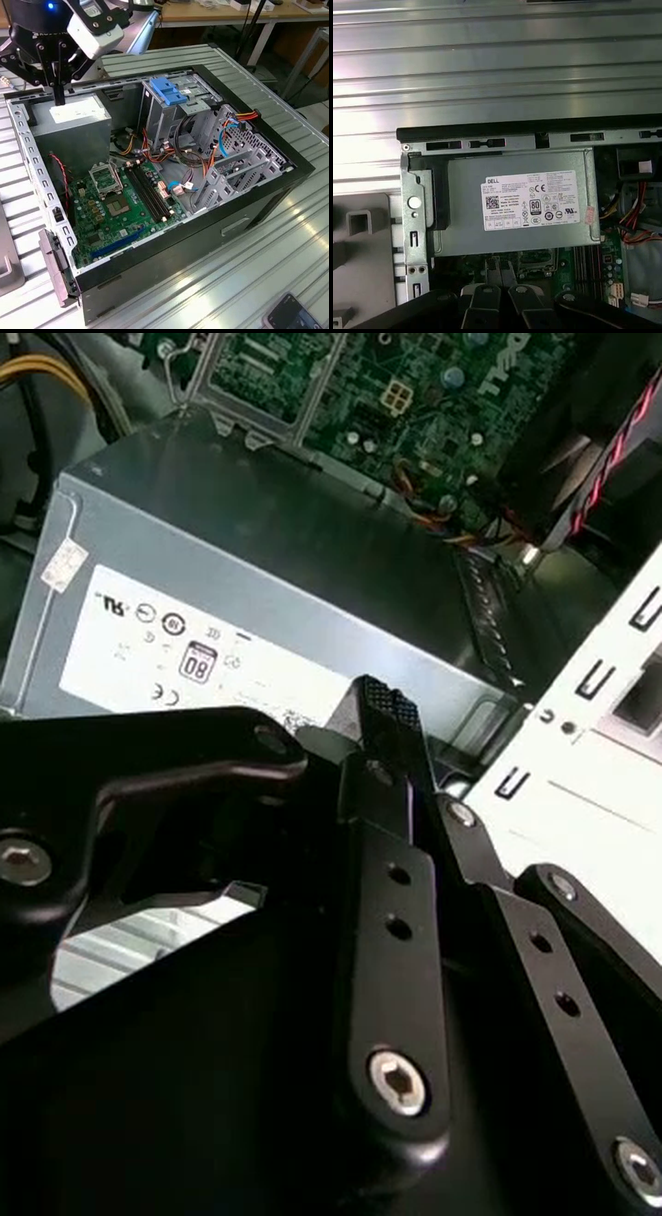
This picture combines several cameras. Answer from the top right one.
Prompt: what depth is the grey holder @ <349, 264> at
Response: 0.348 m

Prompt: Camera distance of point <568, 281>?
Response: 0.358 m

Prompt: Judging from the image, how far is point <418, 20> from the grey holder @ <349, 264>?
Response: 0.354 m

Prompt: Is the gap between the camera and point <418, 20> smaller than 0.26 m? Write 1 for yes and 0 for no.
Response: 0

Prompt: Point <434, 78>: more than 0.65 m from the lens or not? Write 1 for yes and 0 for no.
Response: 0

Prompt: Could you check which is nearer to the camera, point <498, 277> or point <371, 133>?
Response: Point <498, 277>

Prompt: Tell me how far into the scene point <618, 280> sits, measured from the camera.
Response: 0.362 m

